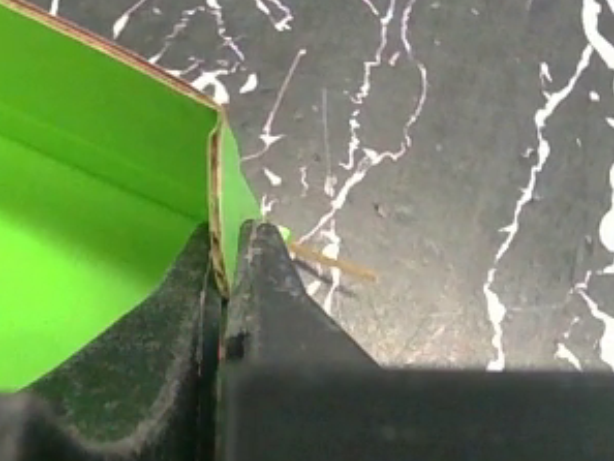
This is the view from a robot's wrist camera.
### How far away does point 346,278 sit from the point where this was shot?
231 millimetres

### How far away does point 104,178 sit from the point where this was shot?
223 millimetres

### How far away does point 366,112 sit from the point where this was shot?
240 millimetres

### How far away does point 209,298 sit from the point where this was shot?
109 millimetres

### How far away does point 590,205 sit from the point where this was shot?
239 millimetres

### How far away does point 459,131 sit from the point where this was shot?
241 millimetres

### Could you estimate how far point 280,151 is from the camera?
237 millimetres

